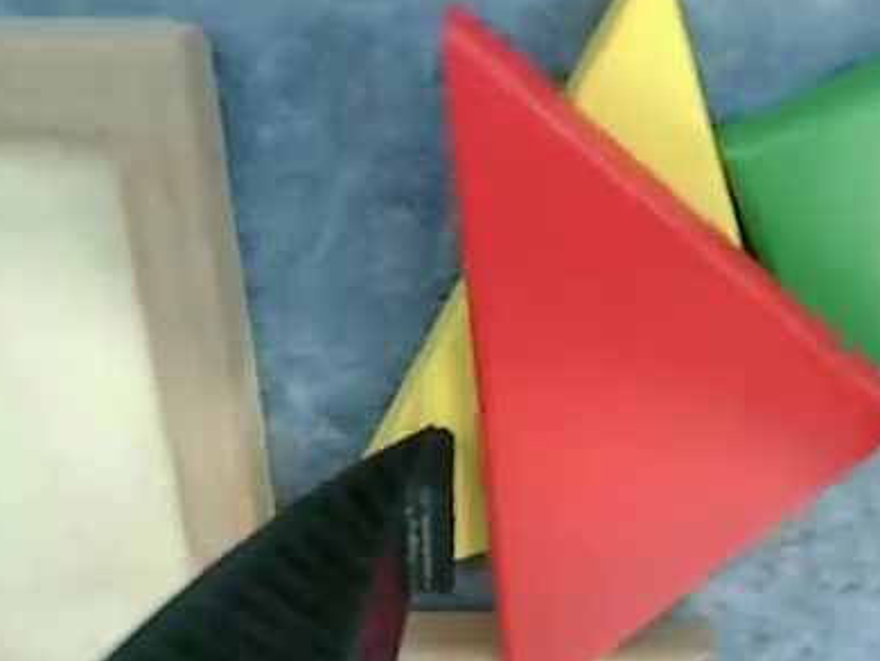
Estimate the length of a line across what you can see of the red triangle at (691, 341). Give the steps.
Actual span ≈ 3.6 cm
Edge pixels: (477, 362), (827, 329)
Apparent span = √((827 - 477)² + (362 - 329)²) = 352 px
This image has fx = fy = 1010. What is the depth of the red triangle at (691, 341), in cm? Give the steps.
Depth = focal length · actual span / apparent span = 1010 · 3.6 / 352 = 10.3 cm
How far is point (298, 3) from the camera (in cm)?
11.1
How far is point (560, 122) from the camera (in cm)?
9.6
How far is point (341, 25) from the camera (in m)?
0.111
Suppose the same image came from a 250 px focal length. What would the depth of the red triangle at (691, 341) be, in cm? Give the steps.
Depth = focal length · actual span / apparent span = 250 · 3.6 / 352 = 2.6 cm
